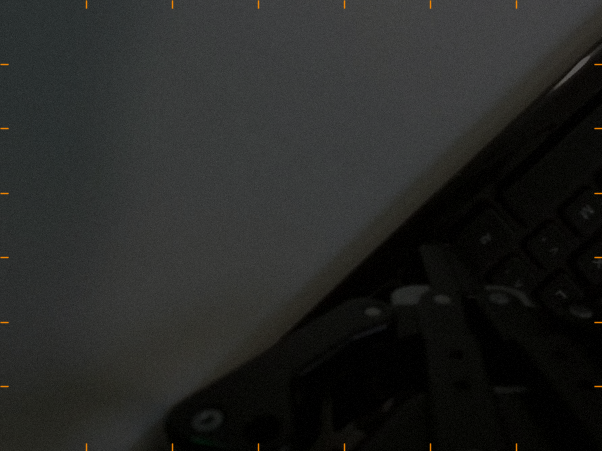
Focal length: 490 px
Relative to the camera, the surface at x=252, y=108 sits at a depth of 181 millimetres.
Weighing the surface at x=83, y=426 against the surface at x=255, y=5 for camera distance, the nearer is the surface at x=255, y=5.
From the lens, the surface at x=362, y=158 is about 187 millimetres away.
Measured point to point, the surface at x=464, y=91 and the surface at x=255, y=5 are 82 millimetres apart.
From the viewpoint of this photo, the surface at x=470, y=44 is 178 millimetres away.
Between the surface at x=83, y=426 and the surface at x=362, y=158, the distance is 157 millimetres.
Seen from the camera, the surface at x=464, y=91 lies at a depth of 182 millimetres.
